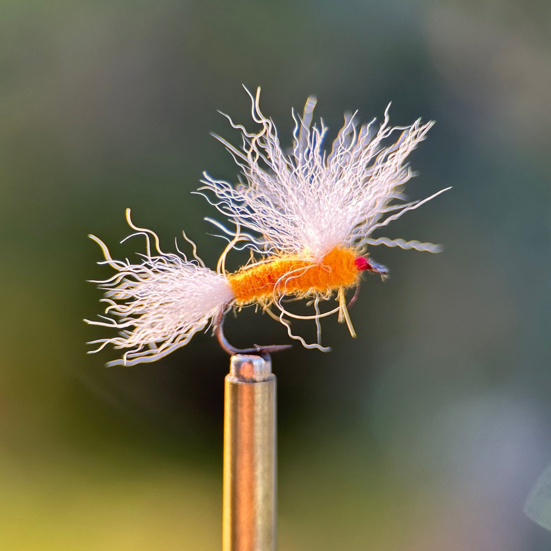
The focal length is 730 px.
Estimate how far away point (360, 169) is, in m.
0.042
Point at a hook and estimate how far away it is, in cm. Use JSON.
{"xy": [242, 350], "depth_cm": 3.6}
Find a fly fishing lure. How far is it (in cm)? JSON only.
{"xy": [283, 237], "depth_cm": 4.3}
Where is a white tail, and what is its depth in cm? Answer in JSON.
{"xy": [158, 301], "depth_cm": 4.2}
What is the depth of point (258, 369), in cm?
3.5
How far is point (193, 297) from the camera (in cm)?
4.0
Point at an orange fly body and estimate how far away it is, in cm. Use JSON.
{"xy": [294, 277], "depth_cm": 3.9}
